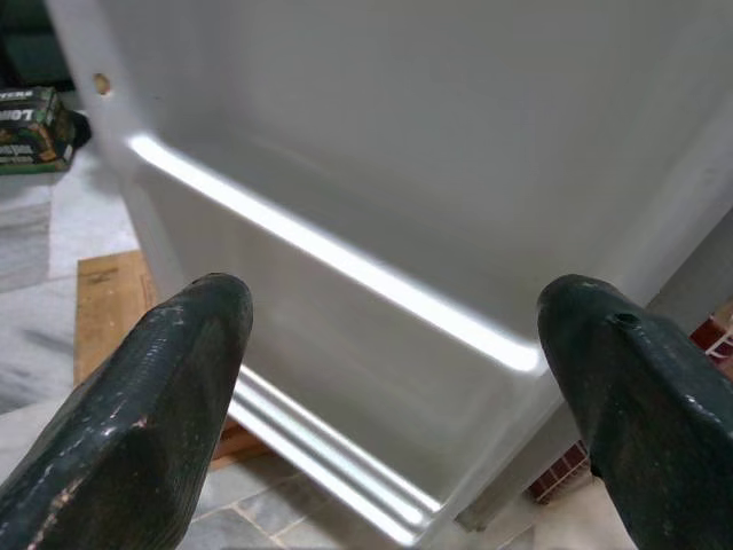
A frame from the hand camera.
Input: The spot at <179, 213> is how far from the spot at <682, 532>, in mm?
Output: 397 mm
Input: I'd like the distance from the camera to the spot at <105, 268>. (Unit: mm)
Output: 1090 mm
Input: From where this photo was taken, how far away is the spot at <199, 44>, in mm?
Output: 331 mm
